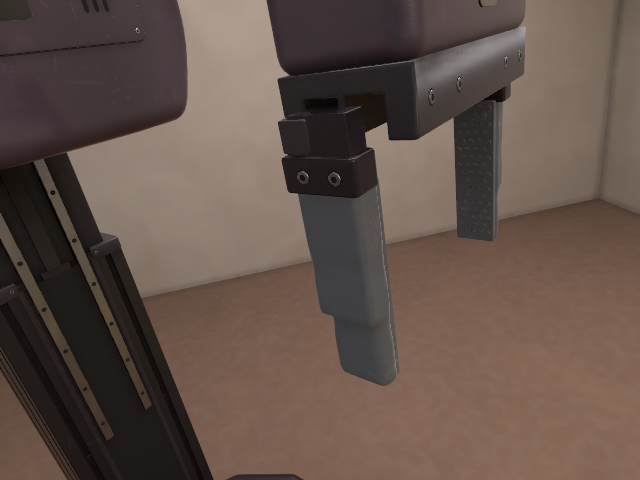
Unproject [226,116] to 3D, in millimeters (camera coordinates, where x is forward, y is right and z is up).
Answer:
(2075, -458, 605)

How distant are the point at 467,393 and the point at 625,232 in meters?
1.41

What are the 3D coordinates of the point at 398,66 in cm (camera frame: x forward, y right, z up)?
(10.7, 2.0, 4.4)

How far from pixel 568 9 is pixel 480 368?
1852 millimetres

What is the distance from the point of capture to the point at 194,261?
7.687ft

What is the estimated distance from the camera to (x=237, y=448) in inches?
52.76

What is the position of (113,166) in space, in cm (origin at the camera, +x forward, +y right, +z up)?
(208.8, -101.8, 36.2)

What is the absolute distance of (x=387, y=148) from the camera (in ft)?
7.40

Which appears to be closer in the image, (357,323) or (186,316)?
(357,323)

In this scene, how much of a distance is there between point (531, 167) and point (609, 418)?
1566 millimetres

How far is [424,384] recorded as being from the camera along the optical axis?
1.45 metres

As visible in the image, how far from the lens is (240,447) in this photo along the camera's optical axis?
134.2 cm

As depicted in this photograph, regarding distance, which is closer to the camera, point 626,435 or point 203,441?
point 626,435

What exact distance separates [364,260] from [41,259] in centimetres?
48.5

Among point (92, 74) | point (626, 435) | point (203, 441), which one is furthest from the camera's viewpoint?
point (203, 441)

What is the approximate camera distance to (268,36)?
1.97 metres

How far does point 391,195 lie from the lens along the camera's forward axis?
236.2 cm

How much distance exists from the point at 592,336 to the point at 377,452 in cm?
90.2

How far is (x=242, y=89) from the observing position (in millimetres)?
2038

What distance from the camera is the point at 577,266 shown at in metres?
1.94

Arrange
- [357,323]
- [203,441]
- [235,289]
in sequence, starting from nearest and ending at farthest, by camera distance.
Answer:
[357,323] → [203,441] → [235,289]

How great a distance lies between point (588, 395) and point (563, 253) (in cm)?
93.9

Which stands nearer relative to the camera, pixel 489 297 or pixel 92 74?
pixel 92 74
